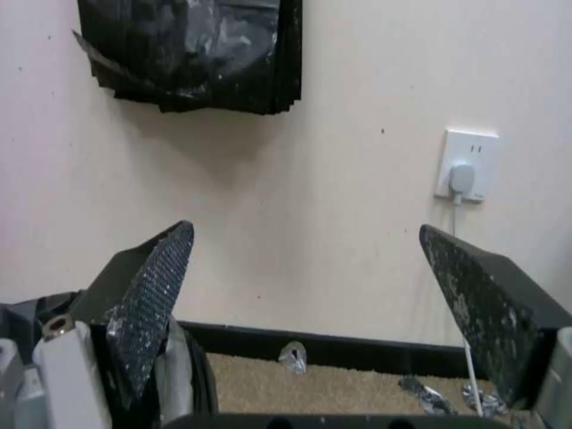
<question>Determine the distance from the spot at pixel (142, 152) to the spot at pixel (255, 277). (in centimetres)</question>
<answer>roughly 37.4 cm</answer>
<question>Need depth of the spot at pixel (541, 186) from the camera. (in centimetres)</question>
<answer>It's roughly 66.5 cm from the lens.</answer>
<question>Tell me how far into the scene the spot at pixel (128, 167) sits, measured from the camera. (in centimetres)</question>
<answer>Close to 73.1 cm.</answer>
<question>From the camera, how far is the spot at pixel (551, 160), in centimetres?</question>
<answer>Roughly 64.6 cm.</answer>
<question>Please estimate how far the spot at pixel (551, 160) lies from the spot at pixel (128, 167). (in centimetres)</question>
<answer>It comes to 99.8 cm.</answer>
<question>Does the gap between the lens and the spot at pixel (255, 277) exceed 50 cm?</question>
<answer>Yes.</answer>
